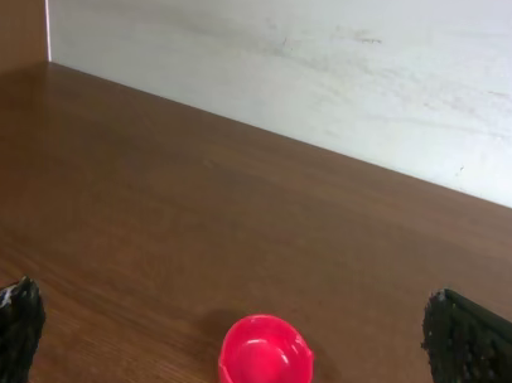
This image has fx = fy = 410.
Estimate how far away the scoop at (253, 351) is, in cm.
26.6
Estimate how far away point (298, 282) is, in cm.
36.2
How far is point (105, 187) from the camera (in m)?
0.428
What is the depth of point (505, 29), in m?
0.500
